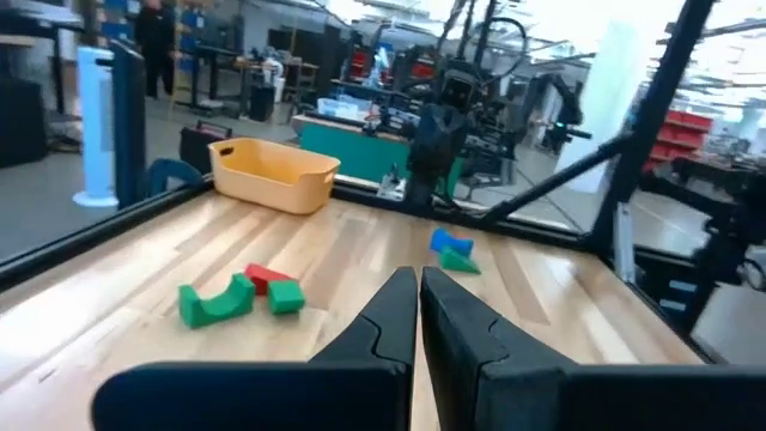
Keeping the camera still, which direction would the red block at (259, 274) have to move to be centred left-to-right in the image? Answer left or right.

right

Check this for me: is the green cube at (285, 295) narrower than 0.02 metres? Write 1 for yes and 0 for no.

0

